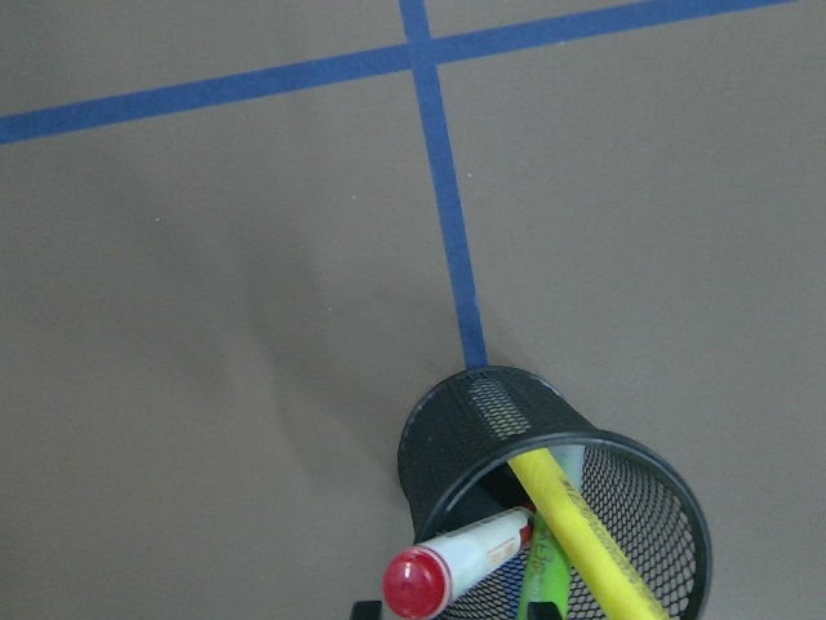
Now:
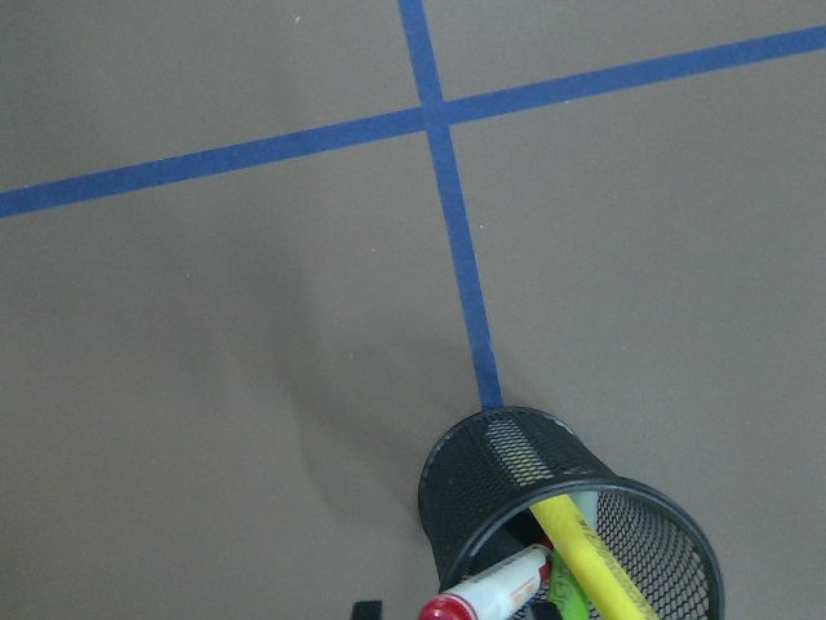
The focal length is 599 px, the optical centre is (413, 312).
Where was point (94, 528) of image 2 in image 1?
[58, 484]
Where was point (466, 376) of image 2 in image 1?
[450, 333]
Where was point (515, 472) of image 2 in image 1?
[496, 427]
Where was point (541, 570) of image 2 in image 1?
[522, 531]
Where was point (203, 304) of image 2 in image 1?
[173, 250]
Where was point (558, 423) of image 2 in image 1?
[544, 383]
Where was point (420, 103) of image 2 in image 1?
[406, 40]
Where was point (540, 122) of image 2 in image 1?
[533, 64]
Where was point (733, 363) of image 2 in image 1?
[728, 325]
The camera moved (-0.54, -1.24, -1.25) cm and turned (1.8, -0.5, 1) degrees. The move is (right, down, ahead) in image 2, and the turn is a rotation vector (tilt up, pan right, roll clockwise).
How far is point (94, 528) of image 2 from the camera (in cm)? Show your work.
Match in image 1: (58, 484)
Lens distortion: small
With the camera's turn undone = (58, 484) rotated by (-1.8, 0.5, -1) degrees = (65, 510)
Shift in x = 65 - 94 = -29 px
Pixels from centre = 65 - 413 = -348 px
Depth = (focal length · move right - pixels from centre · move ahead) / shift = (599 · (-0.54) - (-348) · (-1.25)) / (-29) = (-323.46 - 435) / (-29) = -758.46 / (-29) = 26.2 cm
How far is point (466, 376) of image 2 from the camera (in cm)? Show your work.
Match in image 1: (450, 333)
Lens distortion: small
With the camera's turn undone = (450, 333) rotated by (-1.8, 0.5, -1) degrees = (456, 351)
Shift in y = 351 - 376 = -25 px
Pixels from centre = 351 - 312 = 39 px
Depth = (focal length · move down - pixels from centre · move ahead) / shift = (599 · (-1.24) - 39 · (-1.25)) / (-25) = (-742.76 - (-48.75)) / (-25) = -694.01 / (-25) = 27.8 cm
